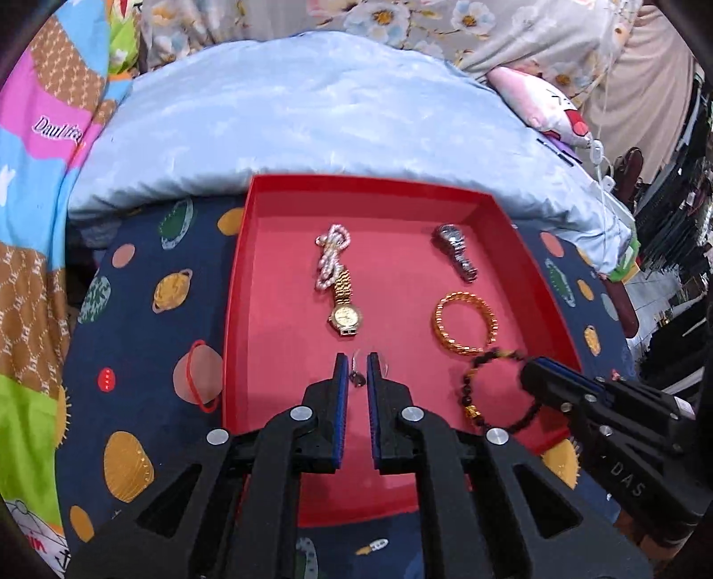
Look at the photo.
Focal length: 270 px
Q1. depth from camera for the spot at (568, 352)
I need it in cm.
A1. 16.5cm

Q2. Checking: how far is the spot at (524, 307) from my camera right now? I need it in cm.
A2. 21.7cm

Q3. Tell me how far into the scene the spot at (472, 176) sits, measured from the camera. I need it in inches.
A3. 11.6in

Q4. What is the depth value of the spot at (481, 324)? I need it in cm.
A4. 21.9cm

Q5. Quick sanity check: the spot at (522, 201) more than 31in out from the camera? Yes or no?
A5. no

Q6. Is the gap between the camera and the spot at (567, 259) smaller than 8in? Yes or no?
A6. no

